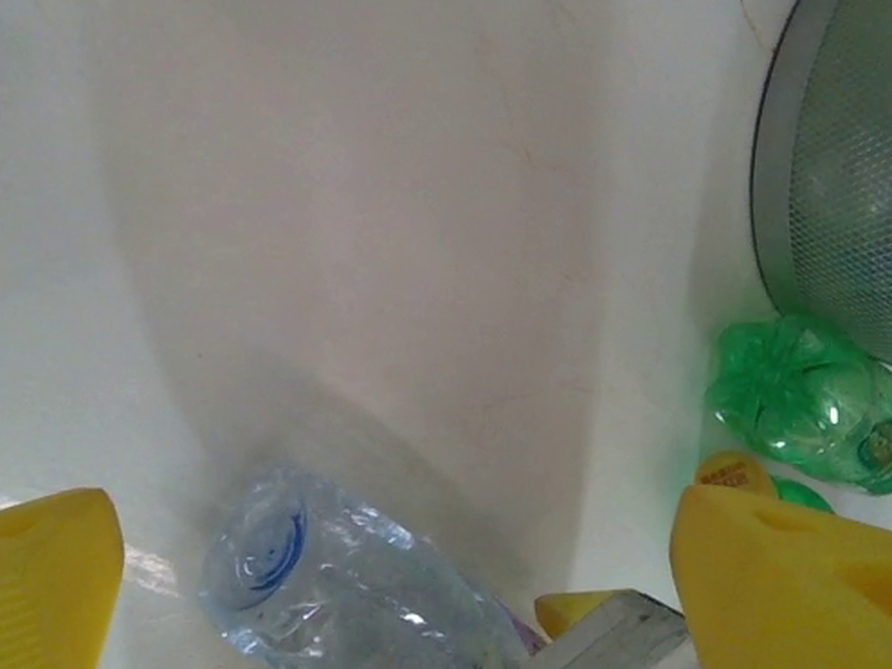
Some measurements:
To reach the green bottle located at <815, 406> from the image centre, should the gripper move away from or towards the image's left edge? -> away from
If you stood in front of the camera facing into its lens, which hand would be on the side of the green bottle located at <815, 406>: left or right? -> left
